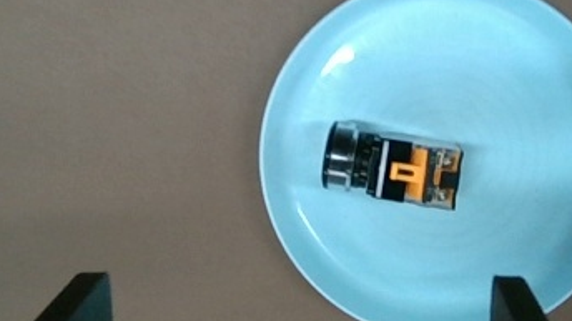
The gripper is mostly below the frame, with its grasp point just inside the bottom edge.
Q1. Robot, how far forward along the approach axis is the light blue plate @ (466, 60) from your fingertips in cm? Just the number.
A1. 17.7

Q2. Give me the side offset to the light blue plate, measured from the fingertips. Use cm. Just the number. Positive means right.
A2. 7.5

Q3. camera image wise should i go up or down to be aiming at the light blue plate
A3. up

